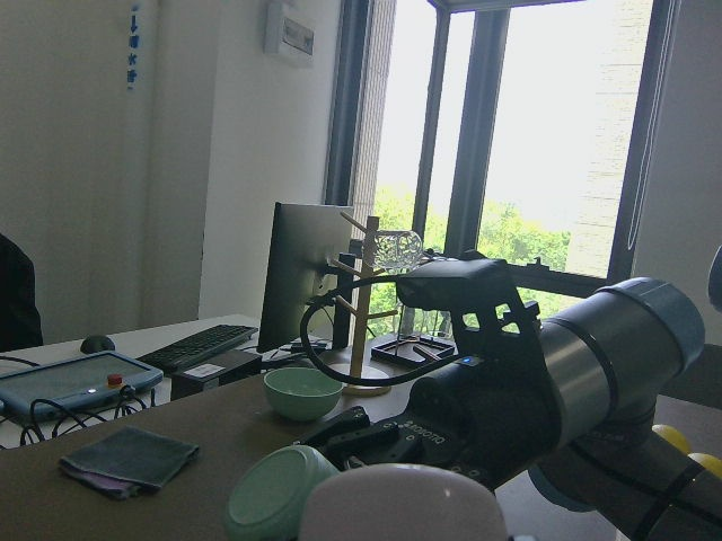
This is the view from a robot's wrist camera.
As the crow flies, the surface at (403, 511) to the surface at (221, 68) is 2.59 m.
The camera is separated from the surface at (661, 220) by 2.04 m.
In camera coordinates, the surface at (403, 511) has a depth of 0.12 m.
With the surface at (643, 514) set to zero depth, the surface at (613, 69) sits at 2.17 m.
The z-distance from the camera to the surface at (221, 68) is 2.42 m.
From the viewpoint of this photo, the surface at (598, 202) is 2.61 m away.
Looking through the camera, the surface at (584, 420) is about 0.33 m away.
